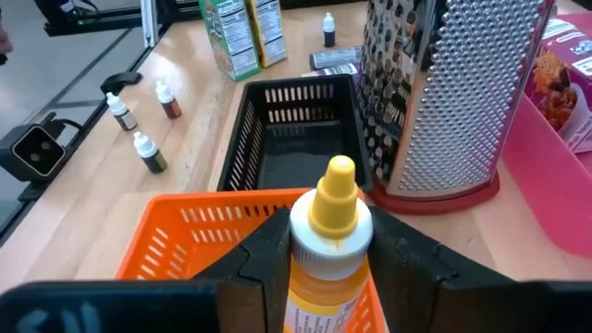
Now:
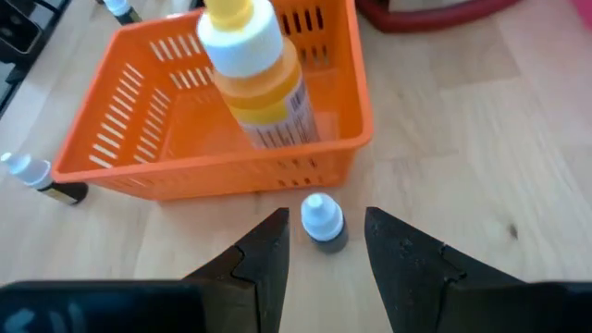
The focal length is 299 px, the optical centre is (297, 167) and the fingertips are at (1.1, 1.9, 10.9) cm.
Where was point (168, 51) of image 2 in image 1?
[195, 216]
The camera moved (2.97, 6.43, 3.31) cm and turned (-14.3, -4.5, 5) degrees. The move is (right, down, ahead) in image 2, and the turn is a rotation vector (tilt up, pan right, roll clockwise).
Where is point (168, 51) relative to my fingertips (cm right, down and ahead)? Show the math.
In image 1: (195, 216)
Lens distortion: small
With the camera's turn undone = (195, 216) rotated by (14.3, 4.5, -5) degrees = (223, 148)
Shift in y = 148 - 51 = 97 px
Pixels from centre = 148 - 167 = -19 px
Depth = (focal length * move down - pixels from centre * move ahead) / shift = (299 * 6.43 - (-19) * 3.31) / 97 = (1922.57 - (-62.89)) / 97 = 1985.46 / 97 = 20.5 cm
Right of the camera = (x - centre x) * depth / focal length = (168 - 297) * 20.5 / 299 = -8.8 cm
Down from the camera = (y - centre y) * depth / focal length = (51 - 167) * 20.5 / 299 = -8.0 cm
From the fingertips = (right, down, depth) - fingertips = (-8.8, -8.0, 20.5) - (1.1, 1.9, 10.9) = (-9.9, -9.9, 9.6) cm
Between the fingers? no
